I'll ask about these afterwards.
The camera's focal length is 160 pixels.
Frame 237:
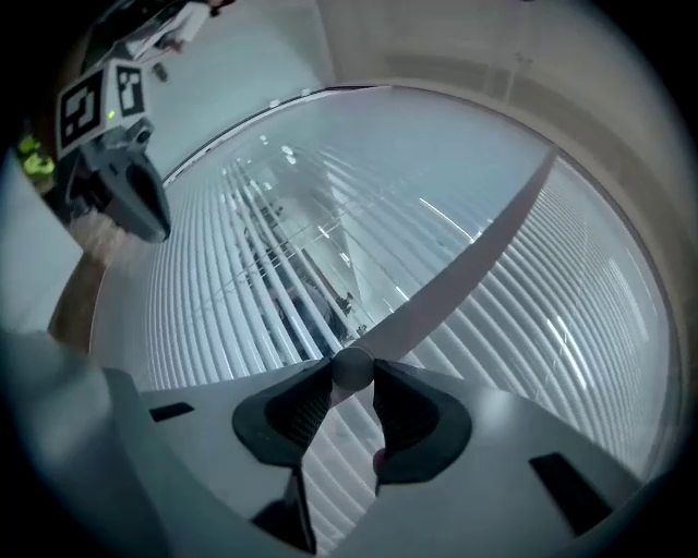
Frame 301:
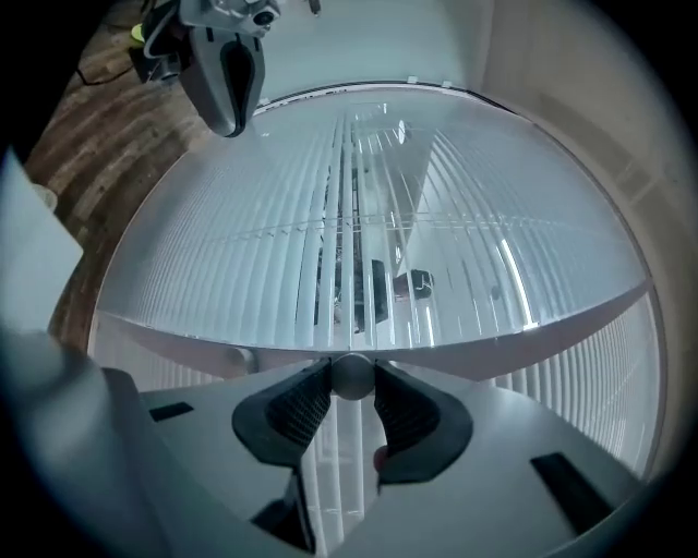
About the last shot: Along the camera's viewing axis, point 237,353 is 11.7 centimetres out.
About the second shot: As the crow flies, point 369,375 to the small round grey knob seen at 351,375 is 1.2 centimetres.
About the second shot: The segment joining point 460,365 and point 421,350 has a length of 3.4 centimetres.
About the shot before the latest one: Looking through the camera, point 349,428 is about 10.0 centimetres away.
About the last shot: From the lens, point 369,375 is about 10.7 centimetres away.
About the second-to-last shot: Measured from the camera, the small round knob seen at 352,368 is 10.6 centimetres away.
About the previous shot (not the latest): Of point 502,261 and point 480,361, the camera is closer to point 480,361.
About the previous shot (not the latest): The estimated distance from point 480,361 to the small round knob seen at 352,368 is 10.7 centimetres.
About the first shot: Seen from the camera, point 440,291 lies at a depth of 12.8 centimetres.
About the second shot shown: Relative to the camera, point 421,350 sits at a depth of 11.0 centimetres.
